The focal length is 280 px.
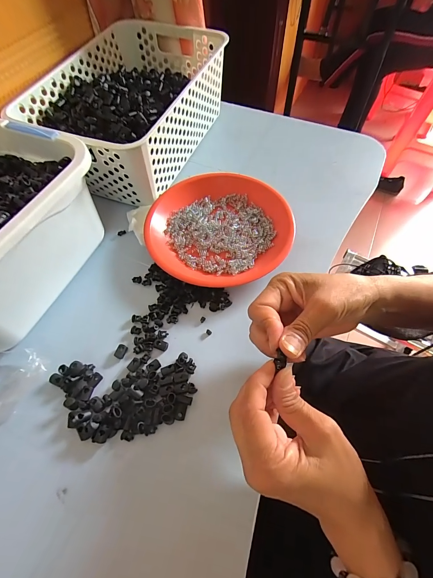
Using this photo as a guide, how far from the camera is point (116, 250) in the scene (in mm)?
397

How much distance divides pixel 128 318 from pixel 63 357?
0.079 metres

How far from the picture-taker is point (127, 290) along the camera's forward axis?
36.1 cm

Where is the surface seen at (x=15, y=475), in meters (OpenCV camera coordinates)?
(-0.182, 0.169, 0.253)

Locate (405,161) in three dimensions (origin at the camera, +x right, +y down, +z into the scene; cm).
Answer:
(87.2, -58.5, 130.4)

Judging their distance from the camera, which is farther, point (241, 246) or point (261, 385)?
point (241, 246)

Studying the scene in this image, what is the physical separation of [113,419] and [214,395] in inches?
3.93

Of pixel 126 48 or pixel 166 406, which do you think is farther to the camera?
pixel 126 48

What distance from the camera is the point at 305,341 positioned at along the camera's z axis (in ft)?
0.744

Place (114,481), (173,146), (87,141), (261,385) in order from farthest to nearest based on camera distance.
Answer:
(173,146) > (87,141) > (114,481) > (261,385)

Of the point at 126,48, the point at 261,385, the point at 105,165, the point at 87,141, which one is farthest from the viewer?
the point at 126,48

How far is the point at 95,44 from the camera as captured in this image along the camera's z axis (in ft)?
1.523

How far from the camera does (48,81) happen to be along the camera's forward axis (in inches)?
16.22

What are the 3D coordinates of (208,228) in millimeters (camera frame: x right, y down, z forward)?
(-11, -85, 399)

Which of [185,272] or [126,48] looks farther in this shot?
[126,48]

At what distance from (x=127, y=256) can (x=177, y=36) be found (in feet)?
1.290

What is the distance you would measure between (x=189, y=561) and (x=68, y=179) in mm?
363

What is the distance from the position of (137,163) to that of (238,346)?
254 millimetres

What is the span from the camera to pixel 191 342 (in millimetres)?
321

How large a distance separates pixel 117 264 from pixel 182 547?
31.1cm

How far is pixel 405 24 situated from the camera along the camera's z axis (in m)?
1.062

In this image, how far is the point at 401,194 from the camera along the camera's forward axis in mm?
1296

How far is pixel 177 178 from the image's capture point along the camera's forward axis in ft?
1.516
